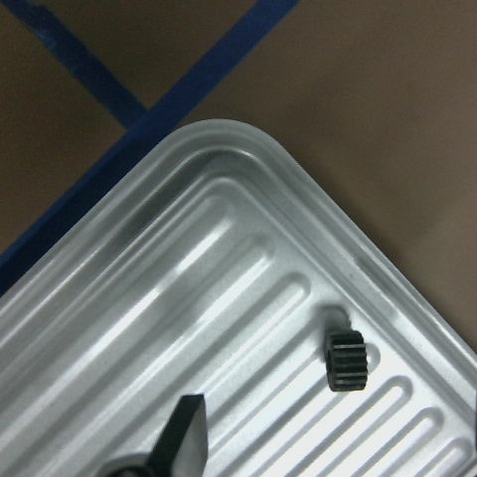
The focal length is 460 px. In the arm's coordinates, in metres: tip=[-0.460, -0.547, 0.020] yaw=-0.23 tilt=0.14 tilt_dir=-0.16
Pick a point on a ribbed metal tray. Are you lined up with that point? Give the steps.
Ribbed metal tray: pixel (134, 328)
Going straight down, the gripper lands at: (332, 393)
Offset right in the picture ≈ -0.072 m
Offset up in the picture ≈ 0.025 m
Picture right, in the arm's axes = (cos(yaw), sin(yaw)) = (cos(-0.23), sin(-0.23)) = (0.974, -0.228)
Picture up, in the arm's axes = (-sin(yaw), cos(yaw)) = (0.228, 0.974)
Move = offset right × picture right + offset up × picture up = -0.072 × (0.974, -0.228) + 0.025 × (0.228, 0.974) = (-0.064, 0.041) m
Target = tip + move = (-0.460, -0.547) + (-0.064, 0.041) = (-0.524, -0.506) m
Distance to move = √((-0.064)² + 0.041²) = 0.076 m
Lined up (within 0.02 m)? 0.076 ≥ 0.02, so no
